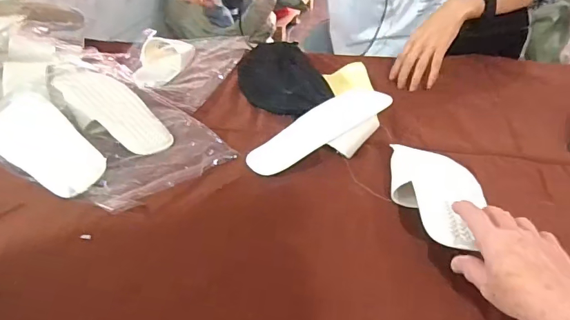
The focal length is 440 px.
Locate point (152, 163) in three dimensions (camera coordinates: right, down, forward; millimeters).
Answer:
(-195, 6, 644)

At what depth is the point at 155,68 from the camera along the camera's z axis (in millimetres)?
941

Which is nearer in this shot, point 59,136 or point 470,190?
point 470,190

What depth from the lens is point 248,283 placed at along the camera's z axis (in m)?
0.473

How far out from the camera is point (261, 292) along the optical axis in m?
0.461

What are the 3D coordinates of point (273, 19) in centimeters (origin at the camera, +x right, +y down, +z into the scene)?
(-7.3, -90.0, 281.4)

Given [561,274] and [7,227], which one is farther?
[7,227]

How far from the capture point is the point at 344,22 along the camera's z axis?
120.6 centimetres

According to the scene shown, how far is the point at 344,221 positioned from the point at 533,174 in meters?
0.287

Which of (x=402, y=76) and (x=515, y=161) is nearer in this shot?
(x=515, y=161)

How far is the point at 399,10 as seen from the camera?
1119 millimetres

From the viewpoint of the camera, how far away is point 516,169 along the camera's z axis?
625 millimetres

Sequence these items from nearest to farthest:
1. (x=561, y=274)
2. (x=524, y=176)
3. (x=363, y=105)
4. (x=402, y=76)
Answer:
(x=561, y=274) < (x=524, y=176) < (x=363, y=105) < (x=402, y=76)

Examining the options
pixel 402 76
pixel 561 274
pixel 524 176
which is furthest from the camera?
pixel 402 76

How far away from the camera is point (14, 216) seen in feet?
1.876

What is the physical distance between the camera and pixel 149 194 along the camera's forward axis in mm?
578

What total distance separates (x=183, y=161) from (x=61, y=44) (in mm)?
423

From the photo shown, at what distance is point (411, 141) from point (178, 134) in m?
0.373

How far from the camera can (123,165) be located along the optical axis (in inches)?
24.86

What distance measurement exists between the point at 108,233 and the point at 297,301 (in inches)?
9.90

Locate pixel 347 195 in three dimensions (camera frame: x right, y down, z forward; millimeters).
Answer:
(83, 47, 582)

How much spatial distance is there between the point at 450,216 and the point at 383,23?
80.2 centimetres

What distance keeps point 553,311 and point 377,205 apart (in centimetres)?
25.9
